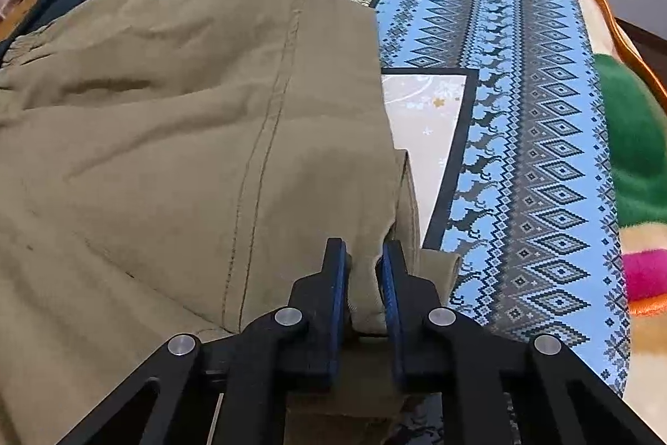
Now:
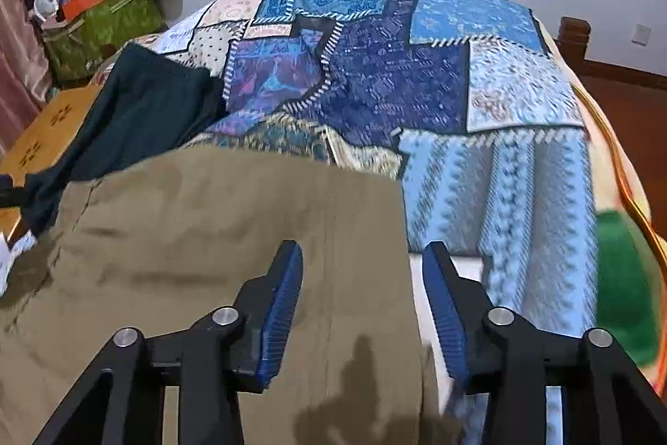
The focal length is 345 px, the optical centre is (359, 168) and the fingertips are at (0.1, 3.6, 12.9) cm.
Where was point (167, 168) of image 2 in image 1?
out of view
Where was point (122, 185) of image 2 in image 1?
[70, 19]
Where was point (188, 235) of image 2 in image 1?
[129, 38]
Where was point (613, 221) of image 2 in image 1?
[613, 65]
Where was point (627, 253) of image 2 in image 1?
[634, 97]
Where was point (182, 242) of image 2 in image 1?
[121, 45]
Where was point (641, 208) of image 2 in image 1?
[642, 63]
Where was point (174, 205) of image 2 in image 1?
[119, 15]
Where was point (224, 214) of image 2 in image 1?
[171, 18]
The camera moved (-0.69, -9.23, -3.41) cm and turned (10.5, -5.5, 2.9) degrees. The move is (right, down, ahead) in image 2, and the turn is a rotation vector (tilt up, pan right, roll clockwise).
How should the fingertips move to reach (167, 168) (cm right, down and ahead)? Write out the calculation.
In image 1: out of view, so can't triangulate
Depth by eye ≈ 27.6 cm
Right of the camera ≈ -17.2 cm
Down from the camera ≈ 0.0 cm
Offset = (right, down, depth) - fingertips = (-17.2, 0.0, 27.6) - (0.1, 3.6, 12.9) = (-17.3, -3.6, 14.7) cm
Between the fingers? no
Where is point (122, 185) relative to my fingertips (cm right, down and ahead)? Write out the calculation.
In image 1: (70, 19)
Lens distortion: too large to triangulate
Depth by eye ≈ 27.0 cm
Right of the camera ≈ -22.5 cm
Down from the camera ≈ 1.6 cm
Offset = (right, down, depth) - fingertips = (-22.5, 1.6, 27.0) - (0.1, 3.6, 12.9) = (-22.6, -2.0, 14.1) cm
Between the fingers? no
